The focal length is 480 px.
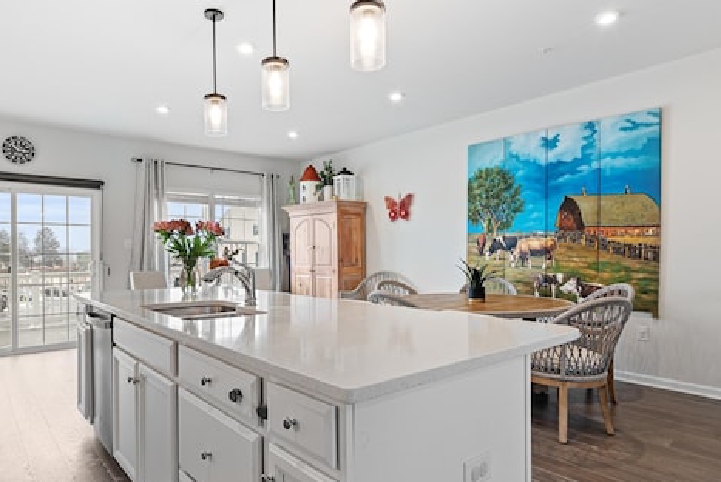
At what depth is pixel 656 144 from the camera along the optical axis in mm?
3911

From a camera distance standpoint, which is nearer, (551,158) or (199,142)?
(551,158)

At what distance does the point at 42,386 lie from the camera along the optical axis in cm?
381

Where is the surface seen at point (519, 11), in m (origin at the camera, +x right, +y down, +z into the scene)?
(0.95, -1.38, 2.98)

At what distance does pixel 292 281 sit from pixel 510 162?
136 inches

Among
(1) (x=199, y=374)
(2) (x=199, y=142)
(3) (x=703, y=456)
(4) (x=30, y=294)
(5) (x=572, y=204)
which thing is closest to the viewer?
(1) (x=199, y=374)

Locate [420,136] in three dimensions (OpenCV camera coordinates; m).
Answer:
(0.70, -1.24, 5.78)

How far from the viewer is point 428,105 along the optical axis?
15.8ft

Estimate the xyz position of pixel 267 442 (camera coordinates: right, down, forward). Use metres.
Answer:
(-0.24, 0.51, 1.17)

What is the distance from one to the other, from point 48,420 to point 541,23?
4.15 metres

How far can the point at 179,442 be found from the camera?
161 centimetres

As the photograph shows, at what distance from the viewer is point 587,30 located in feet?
10.7

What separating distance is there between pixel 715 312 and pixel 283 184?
553cm

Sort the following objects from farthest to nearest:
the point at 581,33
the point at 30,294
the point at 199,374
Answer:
1. the point at 30,294
2. the point at 581,33
3. the point at 199,374

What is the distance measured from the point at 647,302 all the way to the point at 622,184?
3.18ft

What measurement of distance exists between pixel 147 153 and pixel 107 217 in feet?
3.16

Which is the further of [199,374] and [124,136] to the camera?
[124,136]

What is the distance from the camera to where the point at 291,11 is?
2.93 meters

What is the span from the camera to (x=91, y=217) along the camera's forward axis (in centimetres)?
559

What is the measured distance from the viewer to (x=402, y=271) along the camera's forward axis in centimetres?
598

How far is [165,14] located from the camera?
2881 millimetres

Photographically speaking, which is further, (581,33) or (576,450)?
(581,33)

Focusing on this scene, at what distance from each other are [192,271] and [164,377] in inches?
45.0
